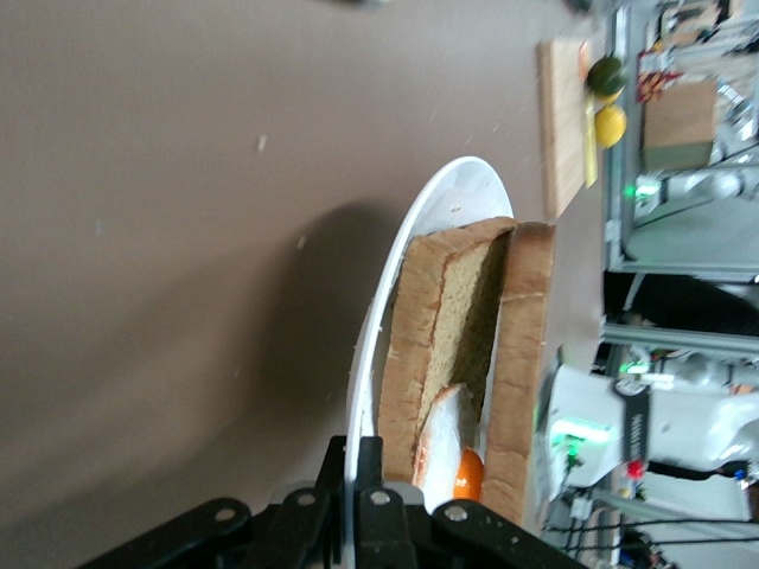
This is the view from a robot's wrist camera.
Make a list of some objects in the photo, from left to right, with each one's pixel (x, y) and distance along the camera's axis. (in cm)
bread slice: [445, 313], 17.5 cm
bread slice: [529, 264], 19.2 cm
wooden cutting board: [568, 142], 74.9 cm
yellow knife: [591, 161], 93.7 cm
yellow lemon: [611, 121], 94.8 cm

